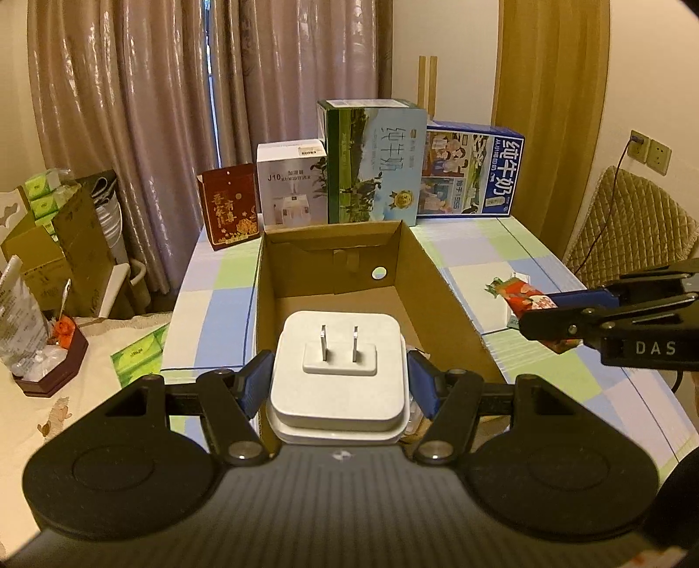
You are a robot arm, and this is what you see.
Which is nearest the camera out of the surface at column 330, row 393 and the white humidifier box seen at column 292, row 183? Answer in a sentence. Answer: From the camera's viewpoint, the closer of the surface at column 330, row 393 and the white humidifier box seen at column 292, row 183 is the surface at column 330, row 393.
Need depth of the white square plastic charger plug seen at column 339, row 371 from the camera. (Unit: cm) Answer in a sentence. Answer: The white square plastic charger plug seen at column 339, row 371 has a depth from the camera of 12 cm.
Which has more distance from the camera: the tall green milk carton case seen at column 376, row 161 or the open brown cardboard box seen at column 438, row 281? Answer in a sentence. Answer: As for the open brown cardboard box seen at column 438, row 281 and the tall green milk carton case seen at column 376, row 161, the farther away is the tall green milk carton case.
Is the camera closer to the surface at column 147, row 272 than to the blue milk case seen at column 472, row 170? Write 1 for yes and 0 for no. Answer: 0
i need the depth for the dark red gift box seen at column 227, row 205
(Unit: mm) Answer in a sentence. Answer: From where the picture was taken, the dark red gift box seen at column 227, row 205 is about 605 mm away.
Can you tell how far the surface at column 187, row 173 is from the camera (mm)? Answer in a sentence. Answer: Seen from the camera, the surface at column 187, row 173 lies at a depth of 1408 mm.
